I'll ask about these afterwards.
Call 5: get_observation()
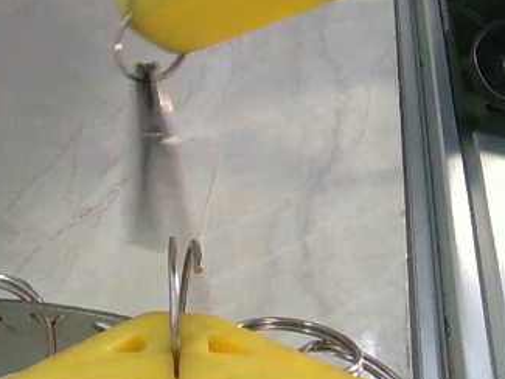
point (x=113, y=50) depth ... 0.325 m
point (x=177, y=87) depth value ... 0.319 m
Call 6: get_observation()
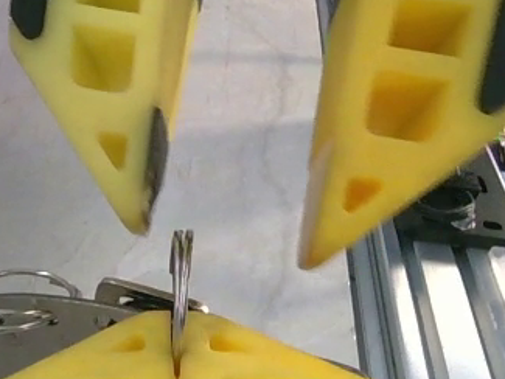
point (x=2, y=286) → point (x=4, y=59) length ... 0.209 m
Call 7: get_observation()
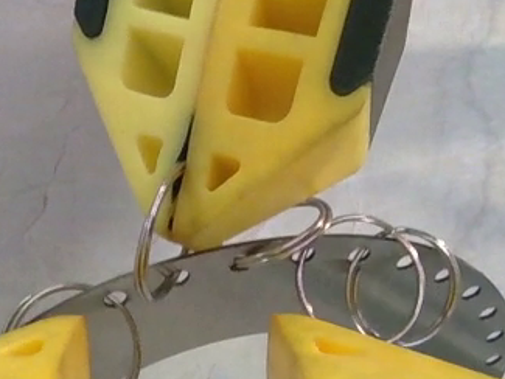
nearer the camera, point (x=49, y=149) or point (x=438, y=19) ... point (x=49, y=149)
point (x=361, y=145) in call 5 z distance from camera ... 0.320 m
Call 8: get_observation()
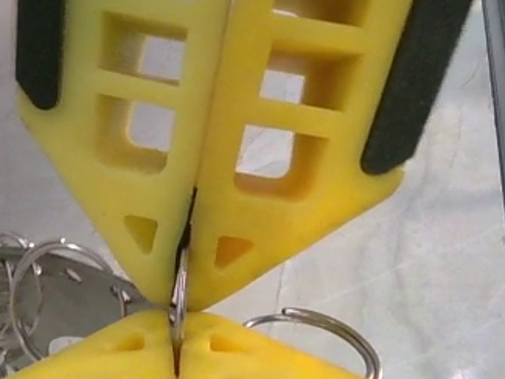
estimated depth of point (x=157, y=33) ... 0.076 m
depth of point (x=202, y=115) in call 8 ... 0.076 m
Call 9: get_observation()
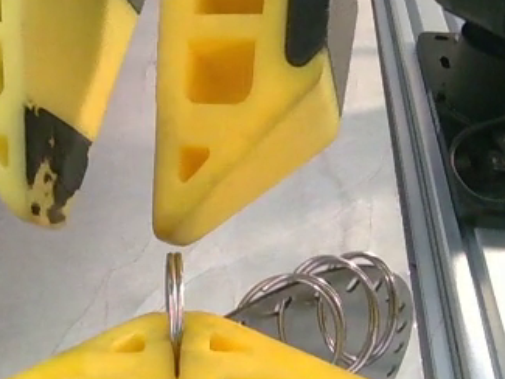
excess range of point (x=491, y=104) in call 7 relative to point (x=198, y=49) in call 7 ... 0.261 m
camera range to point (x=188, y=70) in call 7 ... 0.095 m
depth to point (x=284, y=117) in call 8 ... 0.077 m
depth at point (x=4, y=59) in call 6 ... 0.434 m
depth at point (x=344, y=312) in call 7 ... 0.130 m
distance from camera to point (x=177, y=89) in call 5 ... 0.318 m
